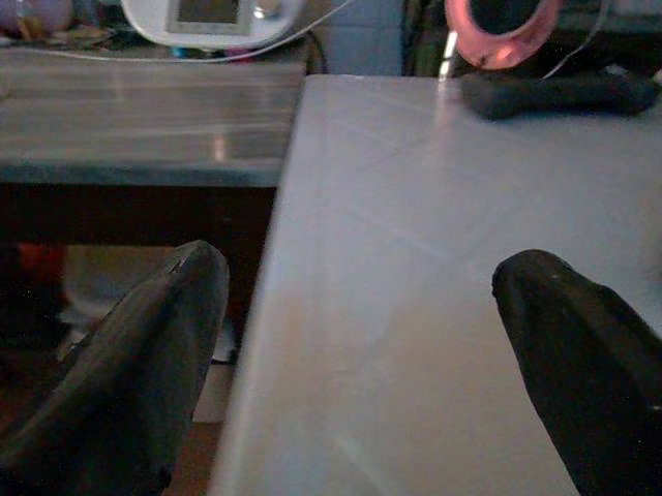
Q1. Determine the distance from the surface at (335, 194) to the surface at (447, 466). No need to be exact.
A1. 0.17 metres

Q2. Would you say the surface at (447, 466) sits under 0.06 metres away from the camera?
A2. no

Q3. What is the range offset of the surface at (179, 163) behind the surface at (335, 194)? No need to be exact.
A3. 0.05 metres

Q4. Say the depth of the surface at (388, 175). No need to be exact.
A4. 0.28 metres

